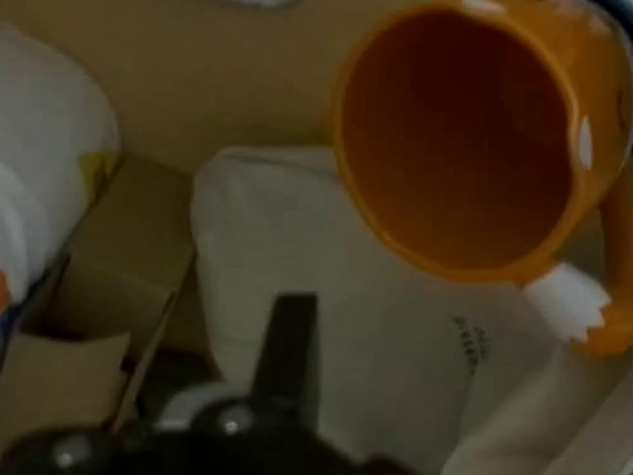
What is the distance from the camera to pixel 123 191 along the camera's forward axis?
0.413 m

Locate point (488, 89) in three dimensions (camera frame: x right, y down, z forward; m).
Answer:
(0.064, -0.055, 0.337)

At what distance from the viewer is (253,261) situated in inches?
16.12

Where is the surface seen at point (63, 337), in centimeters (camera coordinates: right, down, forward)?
(-9.8, 3.9, 36.9)

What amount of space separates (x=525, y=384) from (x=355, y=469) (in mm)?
298

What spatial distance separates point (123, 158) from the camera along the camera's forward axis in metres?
0.435

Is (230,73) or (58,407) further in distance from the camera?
(230,73)

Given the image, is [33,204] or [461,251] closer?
[461,251]

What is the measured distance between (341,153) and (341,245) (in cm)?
13.2

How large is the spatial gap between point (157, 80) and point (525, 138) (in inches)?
6.87

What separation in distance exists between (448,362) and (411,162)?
18.6 cm

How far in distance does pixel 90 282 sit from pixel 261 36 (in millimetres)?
130

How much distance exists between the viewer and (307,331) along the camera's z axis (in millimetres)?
142

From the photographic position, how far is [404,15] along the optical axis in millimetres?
255

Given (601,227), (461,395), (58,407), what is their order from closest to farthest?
(601,227), (58,407), (461,395)

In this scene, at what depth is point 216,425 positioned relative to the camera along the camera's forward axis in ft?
0.374

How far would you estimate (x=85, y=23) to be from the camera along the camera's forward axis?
1.355 ft

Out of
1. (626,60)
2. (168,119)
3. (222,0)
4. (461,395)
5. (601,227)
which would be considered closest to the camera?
(626,60)

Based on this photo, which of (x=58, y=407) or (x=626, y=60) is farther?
(x=58, y=407)

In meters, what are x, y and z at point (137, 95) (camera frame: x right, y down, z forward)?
(-0.081, -0.065, 0.428)

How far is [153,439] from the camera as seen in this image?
0.398 ft

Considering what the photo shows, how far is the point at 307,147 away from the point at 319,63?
4.1cm

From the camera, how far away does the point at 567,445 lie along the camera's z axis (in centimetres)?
35.7
